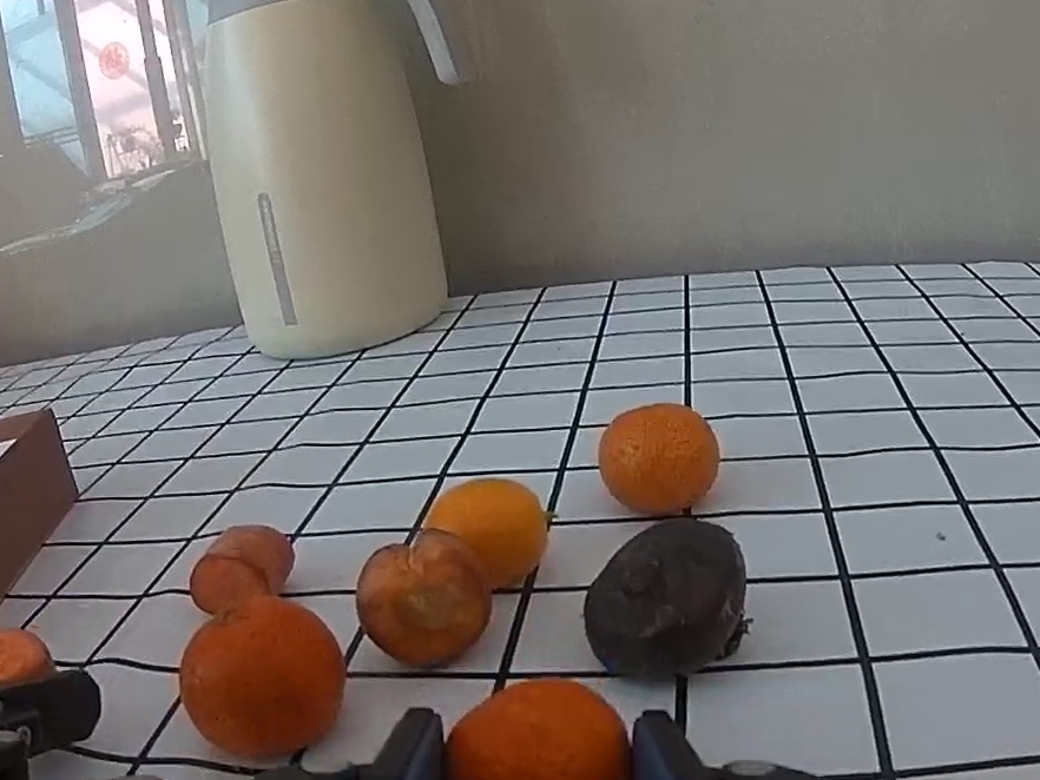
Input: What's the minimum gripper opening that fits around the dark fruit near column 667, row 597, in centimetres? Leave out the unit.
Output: 4.0
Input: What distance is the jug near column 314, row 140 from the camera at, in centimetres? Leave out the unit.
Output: 45.1
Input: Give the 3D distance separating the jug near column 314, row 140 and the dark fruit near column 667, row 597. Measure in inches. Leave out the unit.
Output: 14.7
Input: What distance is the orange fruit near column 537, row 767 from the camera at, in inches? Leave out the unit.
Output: 5.0
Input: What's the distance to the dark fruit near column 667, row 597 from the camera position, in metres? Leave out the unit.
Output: 0.206
